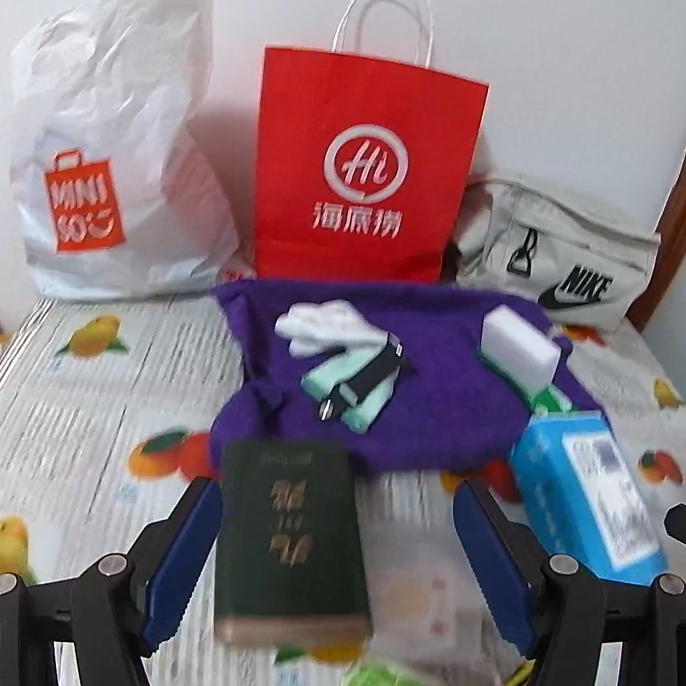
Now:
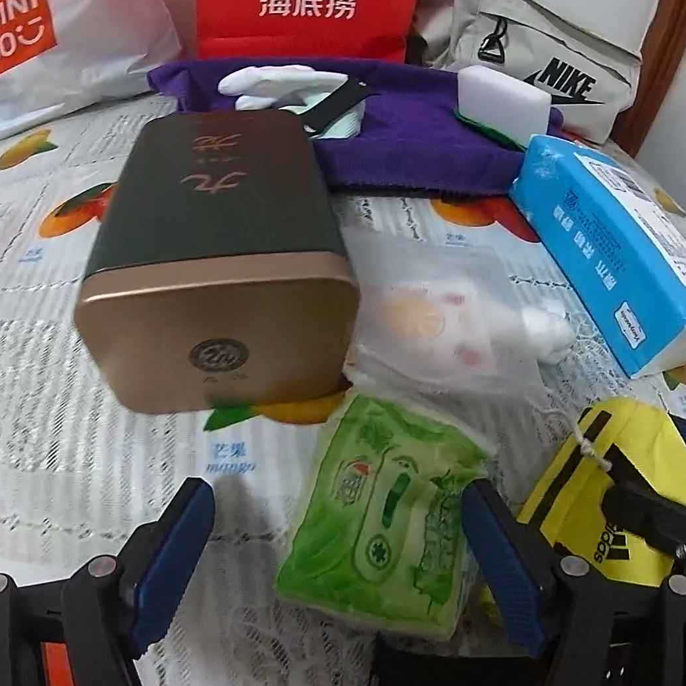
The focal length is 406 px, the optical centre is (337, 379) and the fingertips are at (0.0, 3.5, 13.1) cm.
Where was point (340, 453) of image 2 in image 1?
out of view
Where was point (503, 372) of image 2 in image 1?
[458, 645]
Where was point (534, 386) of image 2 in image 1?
[476, 655]
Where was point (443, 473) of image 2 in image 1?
out of view
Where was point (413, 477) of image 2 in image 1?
out of view
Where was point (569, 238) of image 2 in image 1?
[541, 513]
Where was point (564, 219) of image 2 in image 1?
[541, 497]
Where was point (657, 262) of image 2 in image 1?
[598, 552]
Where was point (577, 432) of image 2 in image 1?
out of view
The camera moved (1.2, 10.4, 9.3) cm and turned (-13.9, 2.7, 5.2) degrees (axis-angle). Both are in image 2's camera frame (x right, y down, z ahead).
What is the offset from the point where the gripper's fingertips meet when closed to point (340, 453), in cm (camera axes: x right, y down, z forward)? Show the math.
In image 1: out of view, so can't triangulate
Depth by eye ≈ 11.4 cm
Right of the camera = (x − centre x) × depth ÷ focal length = (340 − 337) × 11.4 ÷ 406 = 0.1 cm
Down from the camera = (y − centre y) × depth ÷ focal length = (453 − 379) × 11.4 ÷ 406 = 2.1 cm
From the fingertips = (right, down, depth) − fingertips = (0.1, 2.1, 11.4) − (0.0, 3.5, 13.1) = (0.1, -1.4, -1.7) cm
Is that point where the fingertips would close? maybe
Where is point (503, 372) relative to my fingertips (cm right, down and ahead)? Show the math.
In image 1: (458, 645)
Lens distortion: too large to triangulate
Depth by eye ≈ 14.7 cm
Right of the camera ≈ 6.4 cm
Down from the camera ≈ -0.3 cm
From the fingertips = (right, down, depth) − fingertips = (6.4, -0.3, 14.7) − (0.0, 3.5, 13.1) = (6.4, -3.8, 1.6) cm
Is that point where the fingertips would close? no
